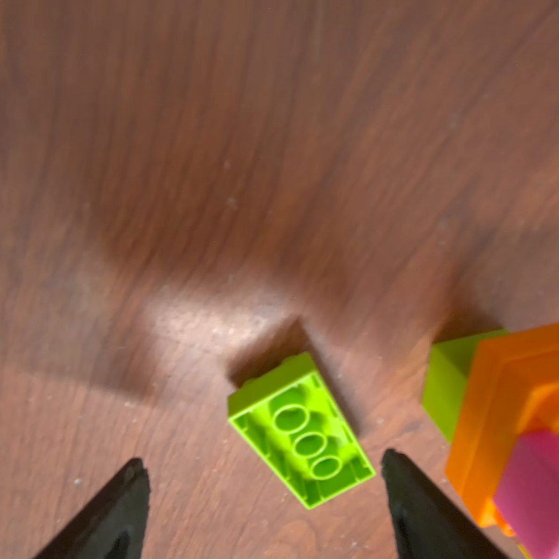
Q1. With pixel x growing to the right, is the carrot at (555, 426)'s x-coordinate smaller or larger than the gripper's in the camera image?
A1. larger

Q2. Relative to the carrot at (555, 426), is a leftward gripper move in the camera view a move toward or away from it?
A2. away from

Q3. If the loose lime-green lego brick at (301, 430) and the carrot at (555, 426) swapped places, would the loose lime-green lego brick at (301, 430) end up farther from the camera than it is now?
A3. no

